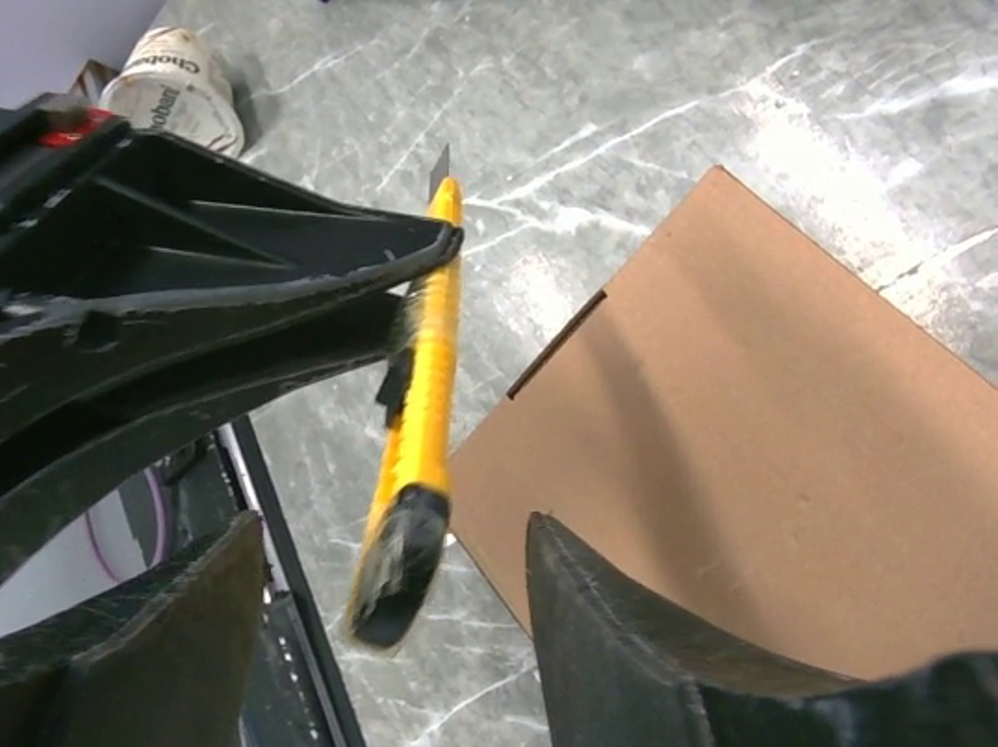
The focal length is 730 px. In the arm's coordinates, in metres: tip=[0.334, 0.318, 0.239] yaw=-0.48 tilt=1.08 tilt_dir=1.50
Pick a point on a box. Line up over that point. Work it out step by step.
Box: pixel (741, 421)
Spot straight below the gripper: (657, 511)
Gap right in the image ≈ 0.030 m
Gap up in the image ≈ 0.033 m
Image right, in the arm's axes = (cos(yaw), sin(yaw)) = (cos(-0.48), sin(-0.48)) = (0.887, -0.462)
Image up, in the arm's axes = (-sin(yaw), cos(yaw)) = (0.462, 0.887)
Move = gap right × image right + gap up × image up = 0.030 × (0.887, -0.462) + 0.033 × (0.462, 0.887) = (0.042, 0.015) m
New position = tip + move = (0.334, 0.318) + (0.042, 0.015) = (0.376, 0.333) m
Distance to move = √(0.042² + 0.015²) = 0.045 m
Lined up to begin with (within 0.02 m)? 0.045 ≥ 0.02, so no
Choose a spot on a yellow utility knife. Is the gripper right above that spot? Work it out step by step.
Yellow utility knife: pixel (401, 551)
Spot straight below the gripper: (657, 511)
Gap right in the image ≈ 0.021 m, after correcting for the viewing angle (in raw pixels, the point is left of the landing spot)
Gap up in the image ≈ -0.001 m
Image right, in the arm's axes = (cos(yaw), sin(yaw)) = (cos(-0.48), sin(-0.48)) = (0.887, -0.462)
Image up, in the arm's axes = (-sin(yaw), cos(yaw)) = (0.462, 0.887)
Move = gap right × image right + gap up × image up = 0.021 × (0.887, -0.462) + (-0.001) × (0.462, 0.887) = (0.018, -0.011) m
New position = tip + move = (0.334, 0.318) + (0.018, -0.011) = (0.352, 0.307) m
Distance to move = √(0.018² + (-0.011)²) = 0.021 m
Lined up (within 0.02 m)? 0.021 ≥ 0.02, so no
